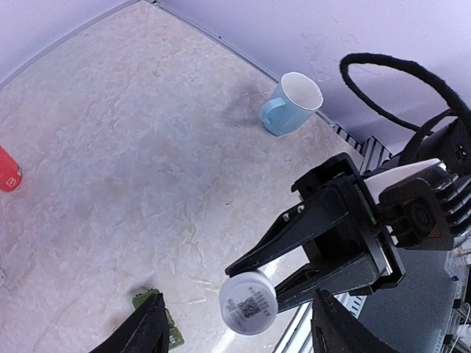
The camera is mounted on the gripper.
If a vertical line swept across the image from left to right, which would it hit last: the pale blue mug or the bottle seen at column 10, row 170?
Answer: the pale blue mug
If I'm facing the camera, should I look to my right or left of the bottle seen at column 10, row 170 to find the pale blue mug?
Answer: left
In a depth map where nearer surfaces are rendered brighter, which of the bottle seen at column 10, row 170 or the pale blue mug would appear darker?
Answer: the pale blue mug
